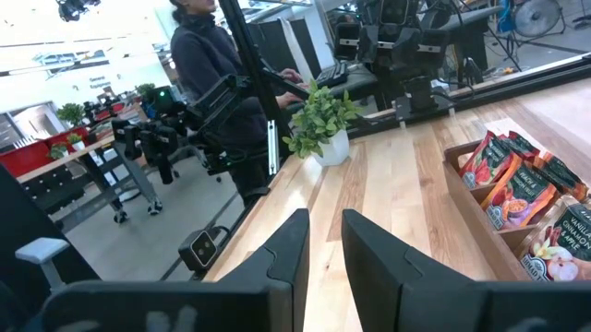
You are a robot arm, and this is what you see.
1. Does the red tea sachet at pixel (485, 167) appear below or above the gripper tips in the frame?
The red tea sachet at pixel (485, 167) appears above the gripper tips in the frame.
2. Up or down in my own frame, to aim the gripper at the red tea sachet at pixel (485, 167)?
Move down.
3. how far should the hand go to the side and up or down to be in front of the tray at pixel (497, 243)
Jog 15.9cm to the right and 9.2cm down.
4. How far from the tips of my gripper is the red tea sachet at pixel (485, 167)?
Close to 31.5cm.
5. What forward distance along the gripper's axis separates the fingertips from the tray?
11.8cm in the pointing direction.
